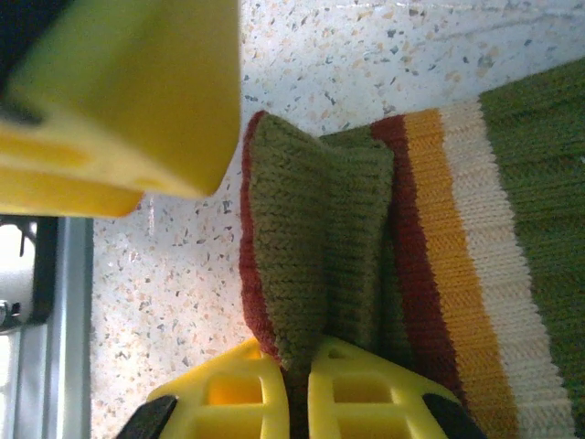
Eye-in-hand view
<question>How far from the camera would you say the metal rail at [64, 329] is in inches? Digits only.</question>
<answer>7.0</answer>
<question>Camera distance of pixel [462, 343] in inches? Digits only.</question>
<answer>3.1</answer>
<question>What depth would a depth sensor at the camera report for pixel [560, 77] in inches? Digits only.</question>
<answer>3.1</answer>
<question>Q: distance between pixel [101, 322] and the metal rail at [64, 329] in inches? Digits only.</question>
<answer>1.3</answer>
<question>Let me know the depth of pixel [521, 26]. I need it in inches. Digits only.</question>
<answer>3.6</answer>
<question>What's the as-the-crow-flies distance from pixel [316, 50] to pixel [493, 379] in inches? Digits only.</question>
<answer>4.4</answer>
